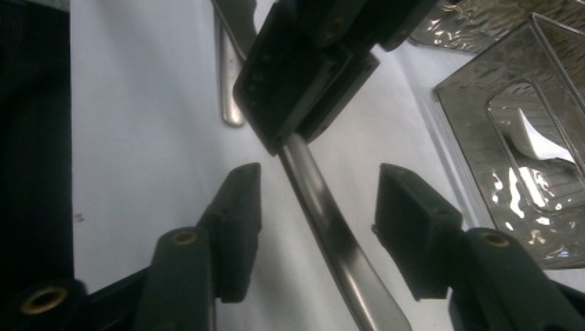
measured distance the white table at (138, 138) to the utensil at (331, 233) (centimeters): 9.5
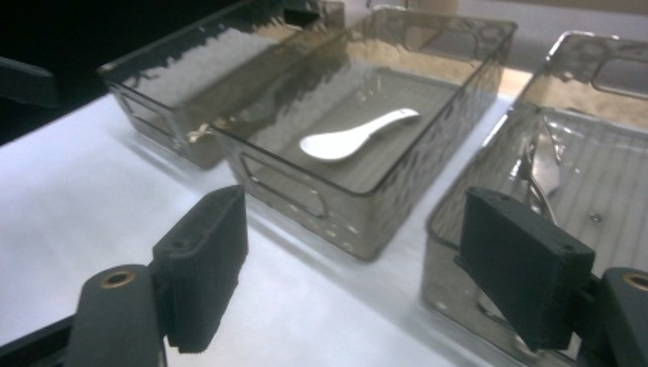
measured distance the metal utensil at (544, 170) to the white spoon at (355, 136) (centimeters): 16.4
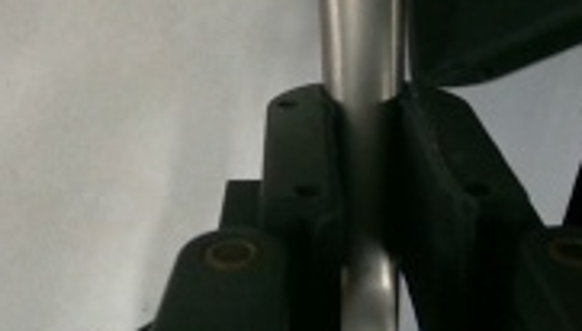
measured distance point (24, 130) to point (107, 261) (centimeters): 3.2
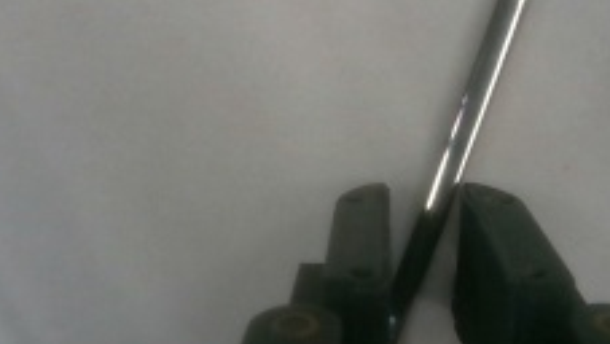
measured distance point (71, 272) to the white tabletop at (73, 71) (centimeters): 3.8
